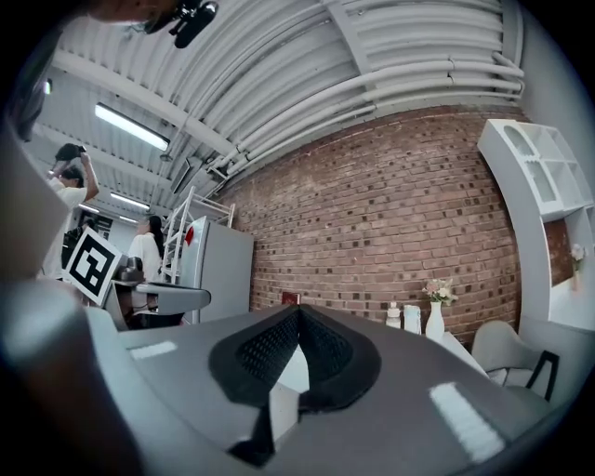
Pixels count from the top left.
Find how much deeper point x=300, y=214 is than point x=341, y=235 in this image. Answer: around 24.9 centimetres
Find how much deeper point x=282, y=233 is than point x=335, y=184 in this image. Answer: around 18.4 centimetres
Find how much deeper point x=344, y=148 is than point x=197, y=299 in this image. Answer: around 98.1 centimetres
